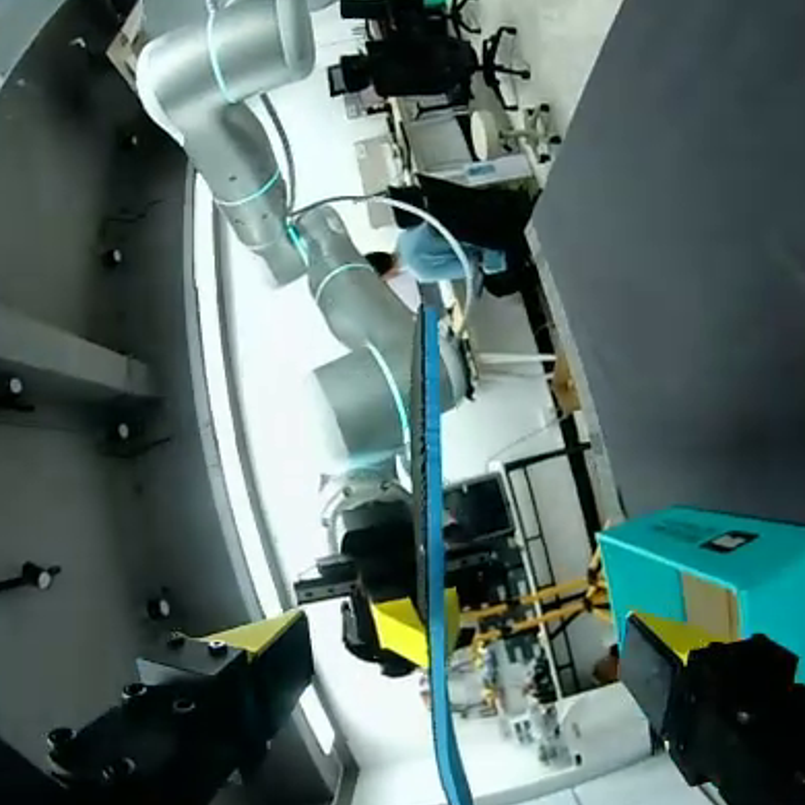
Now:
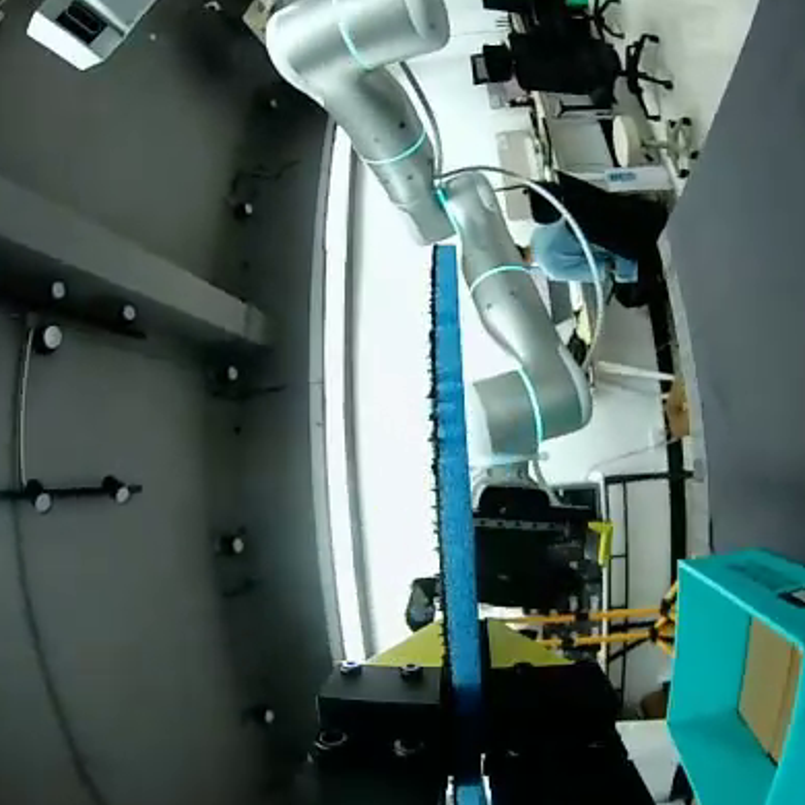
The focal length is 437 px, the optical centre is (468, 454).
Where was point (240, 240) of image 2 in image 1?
[112, 289]
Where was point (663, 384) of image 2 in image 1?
[546, 365]
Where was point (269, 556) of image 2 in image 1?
[193, 611]
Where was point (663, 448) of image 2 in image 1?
[556, 426]
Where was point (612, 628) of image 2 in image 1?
[545, 608]
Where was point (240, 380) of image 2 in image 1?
[132, 437]
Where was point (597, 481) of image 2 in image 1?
[498, 471]
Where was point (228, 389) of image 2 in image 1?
[120, 447]
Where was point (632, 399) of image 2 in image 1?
[518, 384]
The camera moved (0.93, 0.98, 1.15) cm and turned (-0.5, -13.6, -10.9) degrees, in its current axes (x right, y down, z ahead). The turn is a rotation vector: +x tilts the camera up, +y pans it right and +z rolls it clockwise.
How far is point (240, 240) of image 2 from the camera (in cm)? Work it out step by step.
In image 1: (112, 289)
Lens distortion: too large to triangulate
Depth: about 294.7 cm
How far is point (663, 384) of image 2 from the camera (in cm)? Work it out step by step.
In image 1: (546, 365)
Lens distortion: too large to triangulate
Depth: about 293.2 cm
